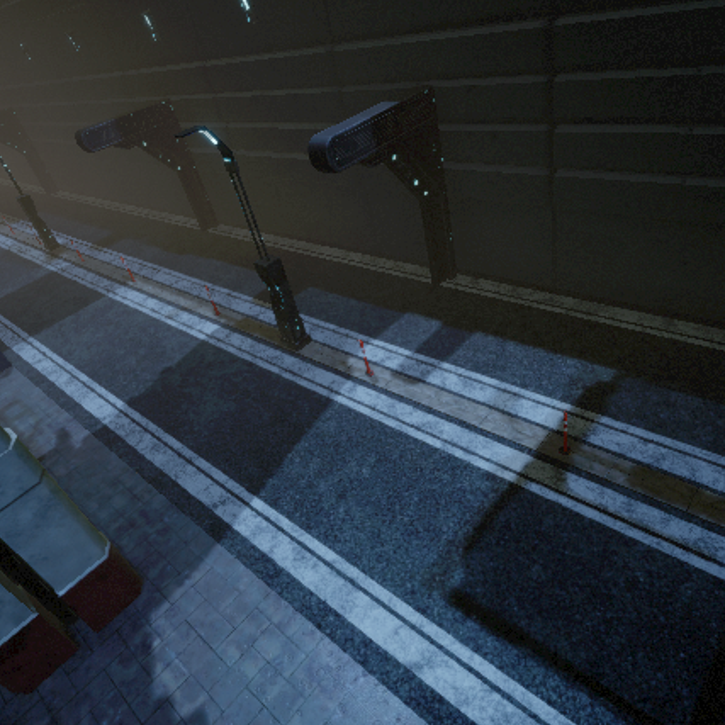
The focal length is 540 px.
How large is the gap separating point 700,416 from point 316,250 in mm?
13005

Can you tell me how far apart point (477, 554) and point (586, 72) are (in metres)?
9.11

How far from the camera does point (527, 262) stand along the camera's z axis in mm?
13861

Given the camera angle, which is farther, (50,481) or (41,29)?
(41,29)

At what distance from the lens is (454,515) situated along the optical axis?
29.8 feet

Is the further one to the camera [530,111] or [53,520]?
[530,111]

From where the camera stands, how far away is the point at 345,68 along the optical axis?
14.1m

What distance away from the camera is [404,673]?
23.8 feet

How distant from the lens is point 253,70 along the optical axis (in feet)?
53.8

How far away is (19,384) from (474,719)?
15.2 meters

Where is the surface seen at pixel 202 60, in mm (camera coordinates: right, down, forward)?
(-5300, -10034, 18425)

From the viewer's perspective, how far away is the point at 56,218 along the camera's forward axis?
2968 cm

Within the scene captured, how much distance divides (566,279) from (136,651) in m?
11.8

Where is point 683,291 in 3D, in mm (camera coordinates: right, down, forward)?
(6866, -1515, 11538)

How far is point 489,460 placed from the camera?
984 cm

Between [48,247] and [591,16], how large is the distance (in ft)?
78.4

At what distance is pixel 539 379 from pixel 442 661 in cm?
605

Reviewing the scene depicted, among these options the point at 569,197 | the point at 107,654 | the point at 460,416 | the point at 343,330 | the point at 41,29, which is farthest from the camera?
the point at 41,29

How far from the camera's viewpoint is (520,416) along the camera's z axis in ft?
34.8

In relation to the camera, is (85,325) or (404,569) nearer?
(404,569)

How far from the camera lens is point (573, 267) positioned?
13035mm

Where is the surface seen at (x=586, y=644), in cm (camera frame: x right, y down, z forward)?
(296, 372, 703)

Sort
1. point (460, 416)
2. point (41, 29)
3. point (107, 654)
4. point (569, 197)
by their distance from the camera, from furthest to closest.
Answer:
1. point (41, 29)
2. point (569, 197)
3. point (460, 416)
4. point (107, 654)
